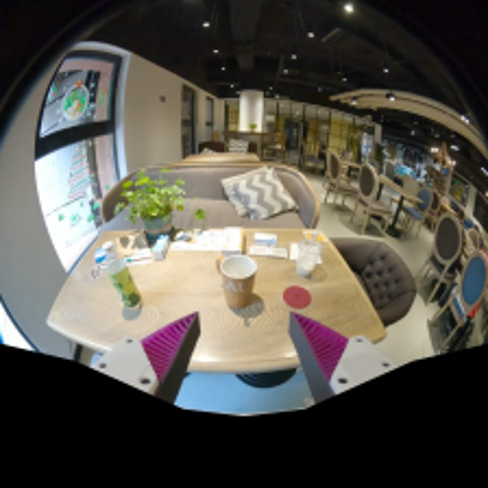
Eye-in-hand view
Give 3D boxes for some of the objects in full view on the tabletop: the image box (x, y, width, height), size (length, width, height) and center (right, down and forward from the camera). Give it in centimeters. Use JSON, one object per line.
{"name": "brown paper cup", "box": [218, 255, 39, 52], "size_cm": [10.0, 8.7, 12.9], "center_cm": [-2.0, 10.8, 50.9]}

